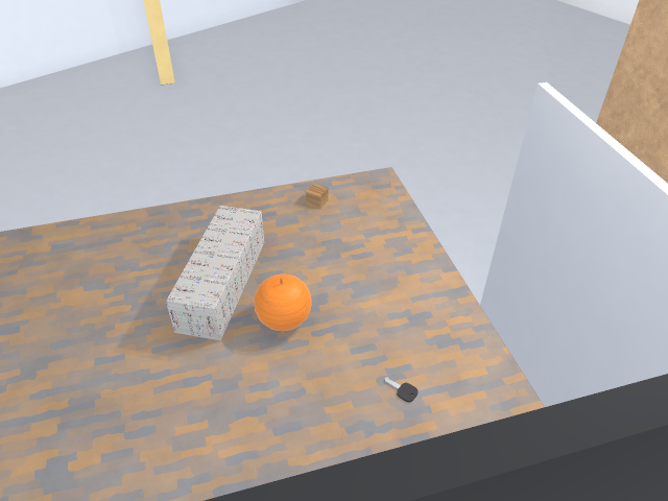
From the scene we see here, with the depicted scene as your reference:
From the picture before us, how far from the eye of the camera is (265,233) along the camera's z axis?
101.4 cm

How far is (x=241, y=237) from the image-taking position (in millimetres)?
901

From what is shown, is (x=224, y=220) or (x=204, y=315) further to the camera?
(x=224, y=220)

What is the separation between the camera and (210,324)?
0.819 m

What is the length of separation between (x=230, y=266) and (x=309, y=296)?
12.5 cm

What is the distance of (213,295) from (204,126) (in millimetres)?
2149

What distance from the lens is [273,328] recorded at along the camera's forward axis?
2.712 feet

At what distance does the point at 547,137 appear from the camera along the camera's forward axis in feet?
3.769

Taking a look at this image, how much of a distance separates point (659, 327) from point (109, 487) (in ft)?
2.768

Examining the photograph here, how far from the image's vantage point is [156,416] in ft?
2.462

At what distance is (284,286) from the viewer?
81.6 cm

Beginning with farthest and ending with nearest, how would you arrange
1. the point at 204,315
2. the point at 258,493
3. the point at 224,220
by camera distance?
the point at 224,220
the point at 204,315
the point at 258,493

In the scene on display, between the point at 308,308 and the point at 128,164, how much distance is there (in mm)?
1996

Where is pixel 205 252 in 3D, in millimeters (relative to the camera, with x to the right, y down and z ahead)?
(-191, 2, 877)

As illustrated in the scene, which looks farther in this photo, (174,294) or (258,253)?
(258,253)

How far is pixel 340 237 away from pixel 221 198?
242 mm

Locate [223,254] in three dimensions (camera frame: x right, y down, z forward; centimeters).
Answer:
(-16.3, 0.5, 87.3)

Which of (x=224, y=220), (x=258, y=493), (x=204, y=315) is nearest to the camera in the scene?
(x=258, y=493)

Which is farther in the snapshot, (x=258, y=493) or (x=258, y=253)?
(x=258, y=253)

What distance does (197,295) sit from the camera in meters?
0.811

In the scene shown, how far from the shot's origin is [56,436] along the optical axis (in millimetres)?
729

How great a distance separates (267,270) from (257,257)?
0.112 feet

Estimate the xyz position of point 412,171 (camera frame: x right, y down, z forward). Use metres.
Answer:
(0.340, -0.340, 2.550)
